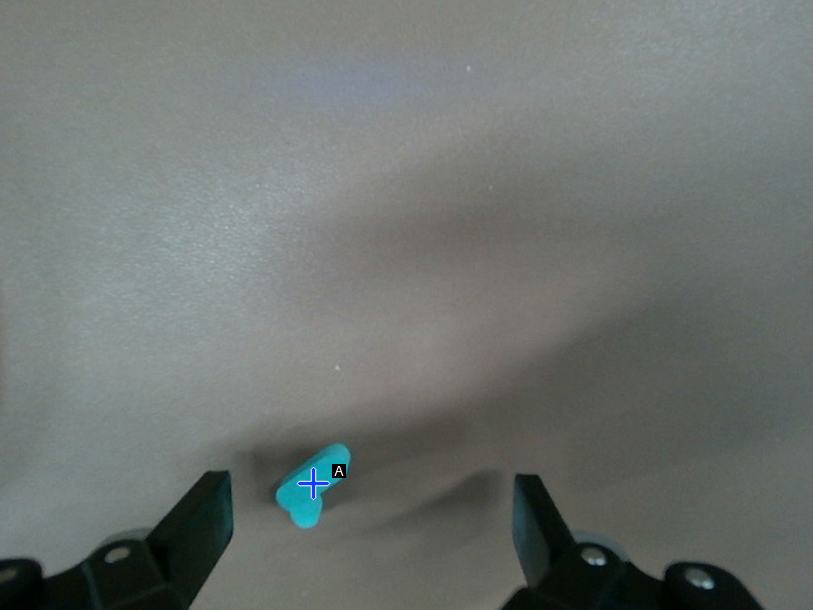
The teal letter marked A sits 2.4 centimetres from the gripper's fingertips.
